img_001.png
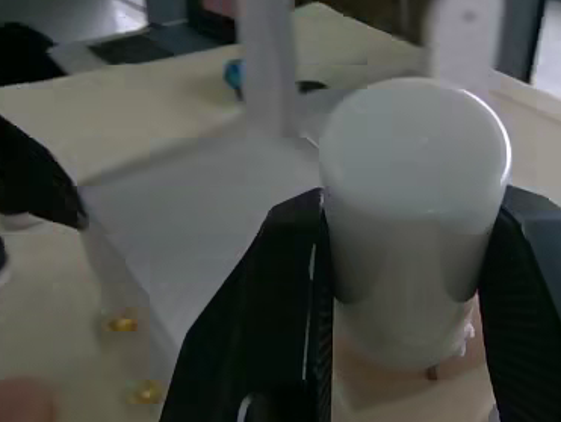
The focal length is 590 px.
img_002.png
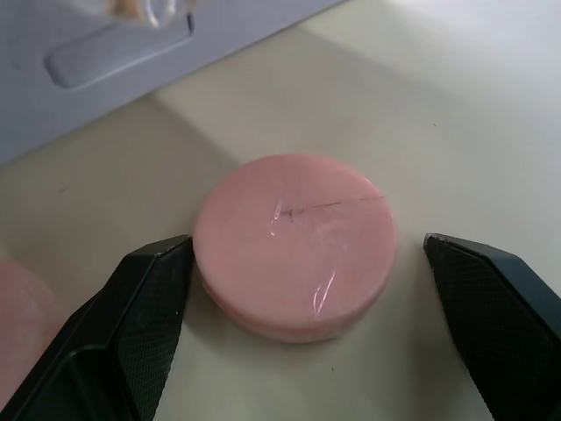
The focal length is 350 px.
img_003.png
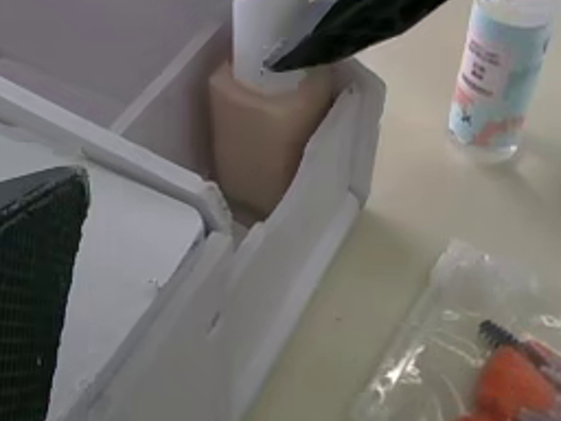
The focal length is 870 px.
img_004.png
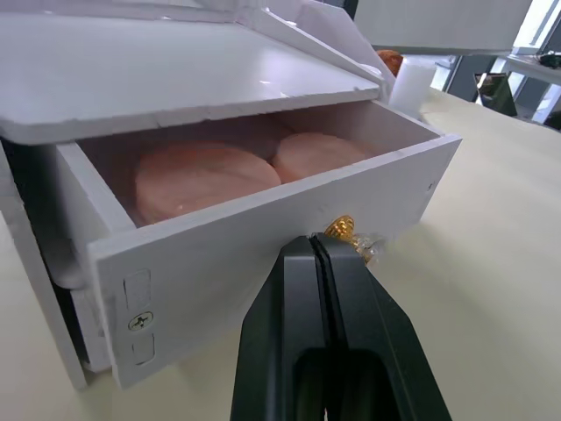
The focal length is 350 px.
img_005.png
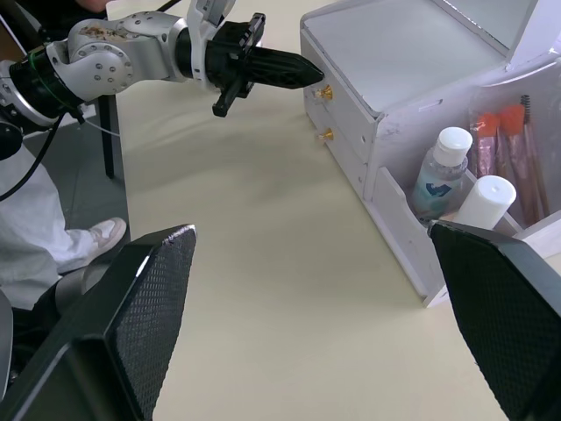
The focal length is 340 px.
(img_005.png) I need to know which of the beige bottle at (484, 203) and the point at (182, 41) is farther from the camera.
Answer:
The point at (182, 41).
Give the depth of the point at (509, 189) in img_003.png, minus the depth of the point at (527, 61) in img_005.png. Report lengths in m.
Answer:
0.080 meters.
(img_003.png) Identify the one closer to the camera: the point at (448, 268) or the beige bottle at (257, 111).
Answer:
The beige bottle at (257, 111).
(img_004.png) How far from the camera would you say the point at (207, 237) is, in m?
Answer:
0.077 meters.
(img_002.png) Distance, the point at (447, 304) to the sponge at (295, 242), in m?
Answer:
0.046 meters.
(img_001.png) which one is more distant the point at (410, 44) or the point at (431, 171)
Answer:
The point at (410, 44).
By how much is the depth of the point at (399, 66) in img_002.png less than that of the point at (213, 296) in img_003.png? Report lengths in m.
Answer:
0.036 meters.
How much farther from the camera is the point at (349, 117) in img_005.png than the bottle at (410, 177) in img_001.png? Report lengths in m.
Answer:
0.240 meters.
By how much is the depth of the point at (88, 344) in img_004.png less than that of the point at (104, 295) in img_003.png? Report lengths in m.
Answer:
0.058 meters.
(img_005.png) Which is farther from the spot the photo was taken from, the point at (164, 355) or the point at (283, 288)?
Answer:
The point at (283, 288).
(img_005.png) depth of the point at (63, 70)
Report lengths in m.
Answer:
0.328 meters.
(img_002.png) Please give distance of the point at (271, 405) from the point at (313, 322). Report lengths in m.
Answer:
0.026 meters.
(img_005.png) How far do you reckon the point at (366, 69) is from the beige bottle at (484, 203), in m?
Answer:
0.155 meters.
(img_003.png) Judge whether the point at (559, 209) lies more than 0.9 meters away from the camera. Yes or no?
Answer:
No.
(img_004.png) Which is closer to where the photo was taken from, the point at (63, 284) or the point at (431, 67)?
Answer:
The point at (63, 284).
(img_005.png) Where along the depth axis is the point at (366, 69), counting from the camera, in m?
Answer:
0.304 meters.
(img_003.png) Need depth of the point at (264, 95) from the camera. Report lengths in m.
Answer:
0.272 meters.
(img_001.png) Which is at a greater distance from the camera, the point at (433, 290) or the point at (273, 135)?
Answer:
The point at (273, 135).
